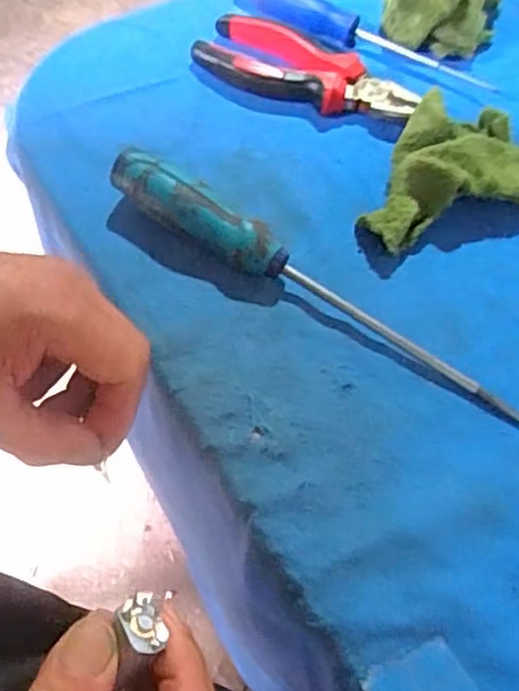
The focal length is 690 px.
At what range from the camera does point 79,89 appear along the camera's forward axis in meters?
0.45

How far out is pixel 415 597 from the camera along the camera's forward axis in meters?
0.30

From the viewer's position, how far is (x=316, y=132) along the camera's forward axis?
1.471ft

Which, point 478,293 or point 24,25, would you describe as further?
point 24,25

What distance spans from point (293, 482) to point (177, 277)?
0.438ft

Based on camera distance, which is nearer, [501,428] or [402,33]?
[501,428]

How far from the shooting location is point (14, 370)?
10.52 inches

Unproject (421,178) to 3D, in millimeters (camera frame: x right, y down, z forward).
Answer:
(88, -91, 396)

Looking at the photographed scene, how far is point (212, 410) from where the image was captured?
0.34m

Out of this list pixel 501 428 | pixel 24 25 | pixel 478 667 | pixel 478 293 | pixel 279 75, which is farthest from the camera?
pixel 24 25

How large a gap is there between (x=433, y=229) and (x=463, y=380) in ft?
0.32

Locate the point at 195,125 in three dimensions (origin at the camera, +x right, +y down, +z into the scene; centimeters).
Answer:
(-4.1, -13.7, 44.0)

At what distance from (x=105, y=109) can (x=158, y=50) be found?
0.06 m

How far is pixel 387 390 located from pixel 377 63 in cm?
25.2

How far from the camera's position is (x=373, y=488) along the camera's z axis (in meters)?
0.33

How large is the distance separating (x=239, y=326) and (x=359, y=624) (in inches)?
6.33

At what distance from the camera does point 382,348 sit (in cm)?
36.8

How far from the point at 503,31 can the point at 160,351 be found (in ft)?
1.17

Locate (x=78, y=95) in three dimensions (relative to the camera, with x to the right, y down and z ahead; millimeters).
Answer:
(-116, -159, 445)

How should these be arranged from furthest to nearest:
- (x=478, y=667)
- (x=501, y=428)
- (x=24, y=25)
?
(x=24, y=25) → (x=501, y=428) → (x=478, y=667)

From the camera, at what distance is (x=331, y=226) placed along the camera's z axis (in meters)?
0.41

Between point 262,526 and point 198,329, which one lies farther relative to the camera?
point 198,329

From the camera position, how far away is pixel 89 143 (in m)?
0.42
